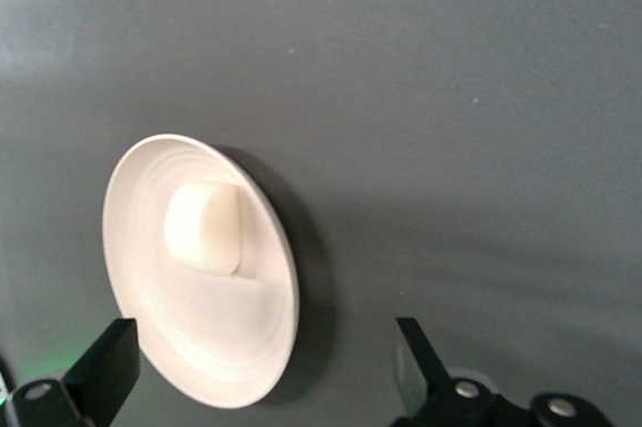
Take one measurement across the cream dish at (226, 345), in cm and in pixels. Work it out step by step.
Actual size ≈ 19.3 cm
Opposite edges: (138, 142), (264, 395)
Size in pixels = √((264 − 138)² + (395 − 142)²) = 283 px
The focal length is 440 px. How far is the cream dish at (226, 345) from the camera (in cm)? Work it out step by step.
Distance = focal length × actual size ÷ size in pixels = 440 × 19.3 ÷ 283 = 30.0 cm
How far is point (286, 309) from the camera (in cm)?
27.3
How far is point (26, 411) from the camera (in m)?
0.098
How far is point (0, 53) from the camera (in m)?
0.471
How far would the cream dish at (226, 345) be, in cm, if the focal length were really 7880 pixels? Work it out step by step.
Distance = focal length × actual size ÷ size in pixels = 7880 × 19.3 ÷ 283 = 537.4 cm
